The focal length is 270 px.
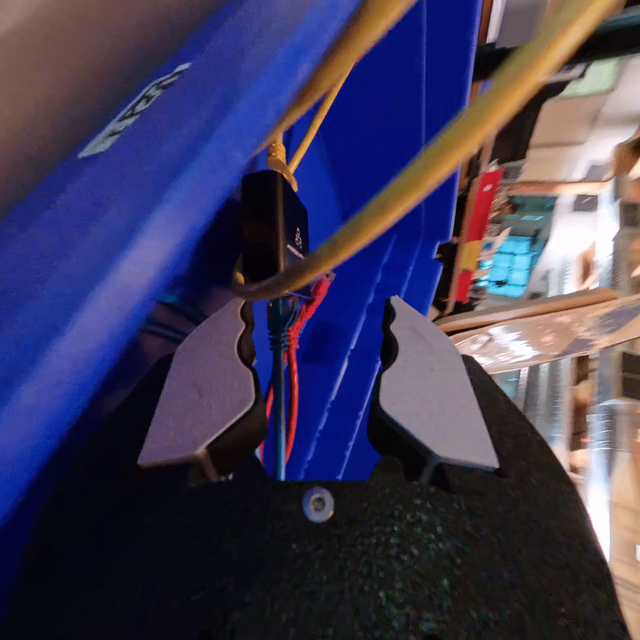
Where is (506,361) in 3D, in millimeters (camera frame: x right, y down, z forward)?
(369, 83, 530)

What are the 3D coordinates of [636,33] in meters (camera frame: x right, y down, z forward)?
(0.429, -0.389, 0.364)

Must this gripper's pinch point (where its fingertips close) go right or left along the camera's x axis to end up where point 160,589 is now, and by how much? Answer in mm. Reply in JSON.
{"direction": "left", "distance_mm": 23}

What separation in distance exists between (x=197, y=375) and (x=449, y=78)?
8.22 inches

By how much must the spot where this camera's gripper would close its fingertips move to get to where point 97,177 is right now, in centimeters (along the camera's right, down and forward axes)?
(-4.8, -2.0, -8.5)

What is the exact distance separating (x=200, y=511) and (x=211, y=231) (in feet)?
0.426

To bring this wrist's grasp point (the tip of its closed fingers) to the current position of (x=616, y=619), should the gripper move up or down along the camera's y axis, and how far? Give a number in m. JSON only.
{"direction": "down", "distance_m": 0.056}

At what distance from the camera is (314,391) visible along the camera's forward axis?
220 mm

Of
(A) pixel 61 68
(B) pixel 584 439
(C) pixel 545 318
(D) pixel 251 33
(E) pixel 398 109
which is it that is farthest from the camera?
(B) pixel 584 439

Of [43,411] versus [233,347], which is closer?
[43,411]

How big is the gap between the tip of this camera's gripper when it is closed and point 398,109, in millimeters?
144

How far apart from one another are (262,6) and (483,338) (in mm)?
443

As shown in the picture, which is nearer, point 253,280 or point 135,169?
point 135,169

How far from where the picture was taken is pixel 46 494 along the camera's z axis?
0.103 m

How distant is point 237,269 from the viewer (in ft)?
0.436

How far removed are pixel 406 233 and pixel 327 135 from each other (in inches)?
4.49

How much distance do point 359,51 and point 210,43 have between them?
37 mm

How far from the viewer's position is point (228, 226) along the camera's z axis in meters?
0.152

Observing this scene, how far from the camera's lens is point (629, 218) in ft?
13.338

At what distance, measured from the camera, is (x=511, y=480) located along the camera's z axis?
0.185 ft

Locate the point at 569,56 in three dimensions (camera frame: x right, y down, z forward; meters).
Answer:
(0.377, -0.398, 0.405)

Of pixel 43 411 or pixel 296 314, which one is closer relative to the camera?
pixel 43 411

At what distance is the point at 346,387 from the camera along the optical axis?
217mm

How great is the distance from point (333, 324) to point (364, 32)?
0.633ft

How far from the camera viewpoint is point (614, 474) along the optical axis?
2849 mm

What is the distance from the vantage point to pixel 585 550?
0.154 feet

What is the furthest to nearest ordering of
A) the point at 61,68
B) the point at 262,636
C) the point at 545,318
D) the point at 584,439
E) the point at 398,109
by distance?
the point at 584,439, the point at 545,318, the point at 398,109, the point at 61,68, the point at 262,636
